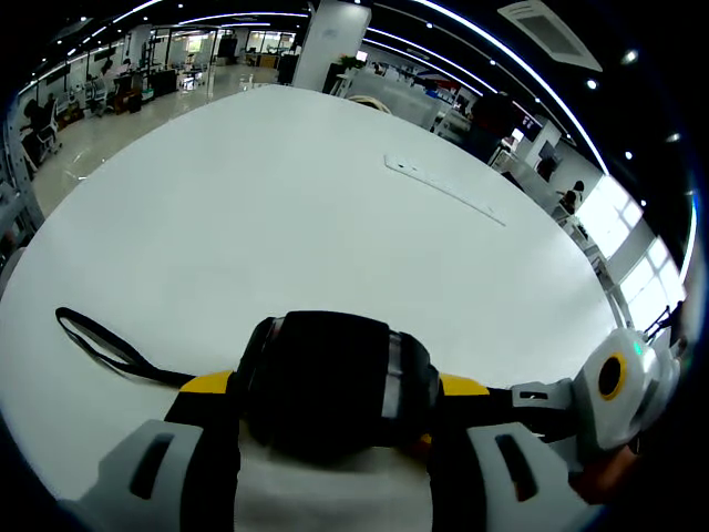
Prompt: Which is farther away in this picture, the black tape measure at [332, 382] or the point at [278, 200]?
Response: The point at [278, 200].

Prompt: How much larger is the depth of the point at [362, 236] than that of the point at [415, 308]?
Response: About 37 mm.

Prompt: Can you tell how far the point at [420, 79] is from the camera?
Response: About 3604 mm.

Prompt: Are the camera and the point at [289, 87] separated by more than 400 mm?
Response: Yes.

